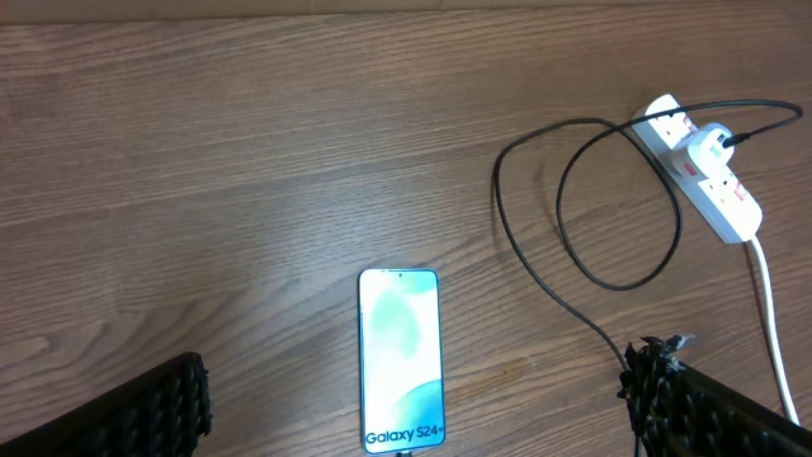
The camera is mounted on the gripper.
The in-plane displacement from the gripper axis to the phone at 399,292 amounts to 0.01 metres left and 0.15 metres down.
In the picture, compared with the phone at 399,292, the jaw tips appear lower.
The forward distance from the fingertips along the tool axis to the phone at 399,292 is 0.24 metres.
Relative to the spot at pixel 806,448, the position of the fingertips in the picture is higher.
